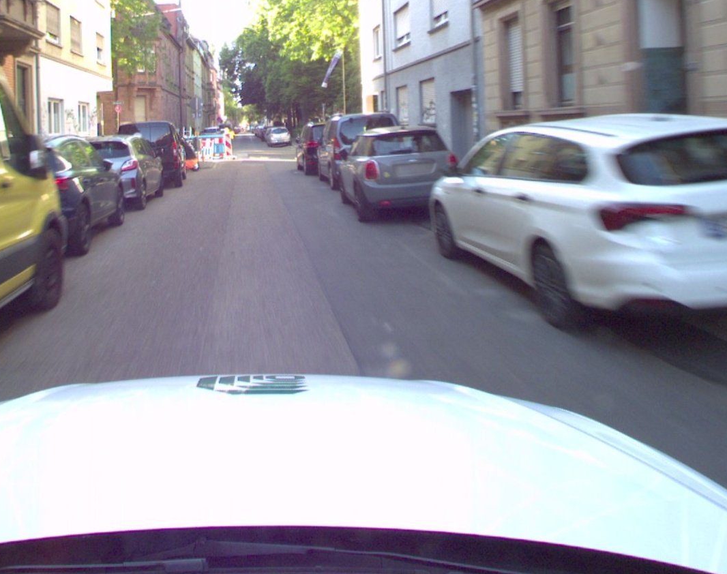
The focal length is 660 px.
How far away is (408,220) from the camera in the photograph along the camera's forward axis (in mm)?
10604

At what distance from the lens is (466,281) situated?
6.82 metres

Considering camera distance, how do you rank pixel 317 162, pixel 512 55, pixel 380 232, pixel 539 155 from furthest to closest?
1. pixel 317 162
2. pixel 512 55
3. pixel 380 232
4. pixel 539 155

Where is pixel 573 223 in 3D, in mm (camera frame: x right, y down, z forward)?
(1421, -483, 4989)

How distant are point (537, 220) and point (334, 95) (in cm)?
5466

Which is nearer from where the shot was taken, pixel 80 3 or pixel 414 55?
pixel 414 55

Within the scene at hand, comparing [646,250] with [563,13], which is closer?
[646,250]

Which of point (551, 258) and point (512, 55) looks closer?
point (551, 258)

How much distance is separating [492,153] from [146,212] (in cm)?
731

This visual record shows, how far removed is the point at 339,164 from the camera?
12.9m

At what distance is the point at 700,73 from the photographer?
862cm

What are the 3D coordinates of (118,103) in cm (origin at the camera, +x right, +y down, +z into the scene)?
(-1501, -1083, 3748)

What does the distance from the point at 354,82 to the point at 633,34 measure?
41597mm

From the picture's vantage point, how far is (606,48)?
10.5 metres

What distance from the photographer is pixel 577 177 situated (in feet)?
16.5

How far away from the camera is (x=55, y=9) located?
20.0 metres

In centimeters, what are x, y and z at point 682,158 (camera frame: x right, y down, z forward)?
(223, -96, 515)

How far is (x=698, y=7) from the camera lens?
8425mm

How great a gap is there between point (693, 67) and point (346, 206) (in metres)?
5.82

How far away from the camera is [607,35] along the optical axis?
408 inches

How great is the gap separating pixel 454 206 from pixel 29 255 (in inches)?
170

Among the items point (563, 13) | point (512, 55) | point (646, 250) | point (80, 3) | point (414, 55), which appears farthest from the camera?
point (80, 3)

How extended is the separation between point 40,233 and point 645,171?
4566 mm
